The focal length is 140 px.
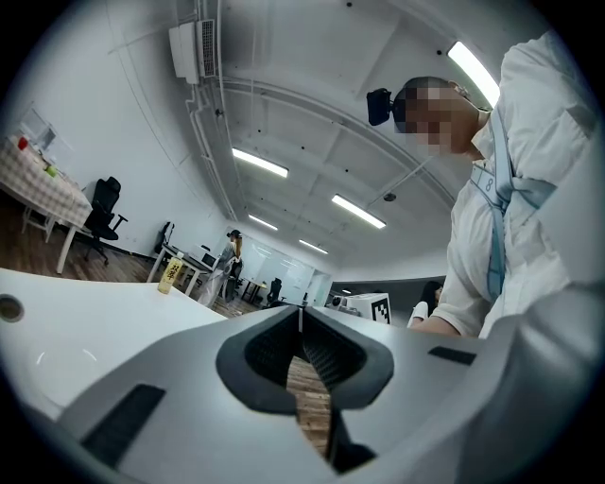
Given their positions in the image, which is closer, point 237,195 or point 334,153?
point 334,153

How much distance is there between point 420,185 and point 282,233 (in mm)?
4594

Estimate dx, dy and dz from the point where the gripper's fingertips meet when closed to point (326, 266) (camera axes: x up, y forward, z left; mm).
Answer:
(-967, 5399, -965)

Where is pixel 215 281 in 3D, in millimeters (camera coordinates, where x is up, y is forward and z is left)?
(-643, 1990, 1357)

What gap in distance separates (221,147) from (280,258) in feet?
13.025

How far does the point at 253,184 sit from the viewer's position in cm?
455.7

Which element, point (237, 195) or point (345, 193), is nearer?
point (345, 193)

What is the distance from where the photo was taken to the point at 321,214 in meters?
4.644

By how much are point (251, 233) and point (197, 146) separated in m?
3.429

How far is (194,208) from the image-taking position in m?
3.431

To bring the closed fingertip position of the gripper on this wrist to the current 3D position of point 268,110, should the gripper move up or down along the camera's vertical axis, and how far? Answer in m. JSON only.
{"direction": "up", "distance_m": 2.412}

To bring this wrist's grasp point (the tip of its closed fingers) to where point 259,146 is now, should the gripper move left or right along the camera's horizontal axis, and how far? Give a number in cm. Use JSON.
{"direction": "left", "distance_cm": 100.1}

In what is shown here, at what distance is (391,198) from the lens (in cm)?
192.1

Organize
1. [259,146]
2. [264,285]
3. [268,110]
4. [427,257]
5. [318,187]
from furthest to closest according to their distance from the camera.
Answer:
[264,285], [318,187], [259,146], [427,257], [268,110]

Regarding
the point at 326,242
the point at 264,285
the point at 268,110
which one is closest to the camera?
the point at 268,110

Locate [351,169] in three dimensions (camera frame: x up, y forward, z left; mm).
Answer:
(1438, 2646, -1003)

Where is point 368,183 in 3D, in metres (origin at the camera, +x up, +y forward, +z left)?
(1.204, 2.767, -1.413)

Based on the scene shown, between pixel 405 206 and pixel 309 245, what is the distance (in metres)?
3.485

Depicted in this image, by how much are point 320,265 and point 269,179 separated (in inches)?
141.06

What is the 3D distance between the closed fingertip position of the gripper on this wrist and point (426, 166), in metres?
2.710

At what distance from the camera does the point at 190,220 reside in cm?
345.9

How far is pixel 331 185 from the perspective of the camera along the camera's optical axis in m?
3.311

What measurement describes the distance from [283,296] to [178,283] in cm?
330.1

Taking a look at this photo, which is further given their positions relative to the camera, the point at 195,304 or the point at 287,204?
the point at 287,204

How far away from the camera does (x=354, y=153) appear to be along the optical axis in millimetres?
2291

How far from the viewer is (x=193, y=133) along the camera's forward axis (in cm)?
218.4

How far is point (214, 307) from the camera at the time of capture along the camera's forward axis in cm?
245.6
